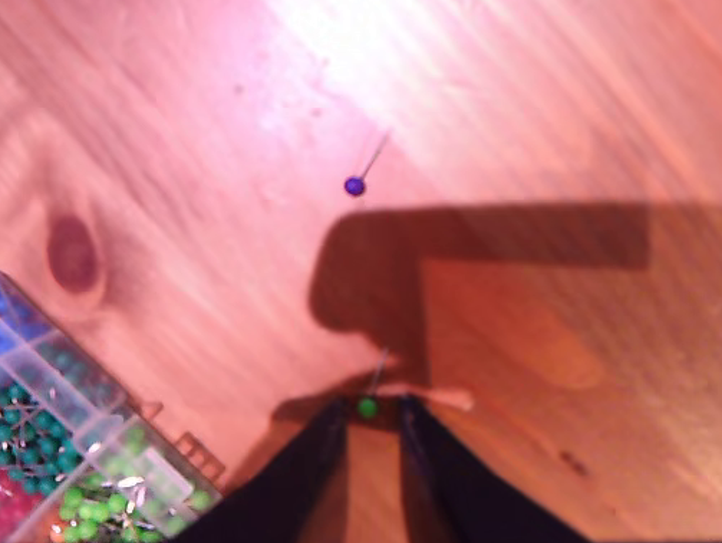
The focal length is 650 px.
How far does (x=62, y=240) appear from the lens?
0.132m

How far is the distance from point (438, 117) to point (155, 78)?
5.4 centimetres

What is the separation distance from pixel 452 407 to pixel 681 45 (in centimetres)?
7.7

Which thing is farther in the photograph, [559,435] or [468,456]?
[559,435]

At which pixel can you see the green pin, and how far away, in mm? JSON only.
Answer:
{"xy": [368, 407], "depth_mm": 129}

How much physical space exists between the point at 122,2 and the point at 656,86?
0.098 meters

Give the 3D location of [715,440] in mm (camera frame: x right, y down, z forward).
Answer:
(67, 32, 124)

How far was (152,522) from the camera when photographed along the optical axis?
12.8cm

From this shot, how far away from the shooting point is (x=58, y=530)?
5.23 inches

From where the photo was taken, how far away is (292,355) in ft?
0.428

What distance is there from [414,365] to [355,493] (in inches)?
1.20

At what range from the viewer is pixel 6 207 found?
132 millimetres

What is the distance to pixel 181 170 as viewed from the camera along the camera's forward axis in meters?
0.126

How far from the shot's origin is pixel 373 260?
0.125 metres

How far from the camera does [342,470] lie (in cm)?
11.6

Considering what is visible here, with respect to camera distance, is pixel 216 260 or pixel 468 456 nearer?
pixel 468 456

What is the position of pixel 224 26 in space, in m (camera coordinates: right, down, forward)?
(-0.025, -0.045, 0.120)

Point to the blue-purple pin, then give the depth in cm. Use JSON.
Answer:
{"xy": [353, 187], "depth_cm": 12.2}
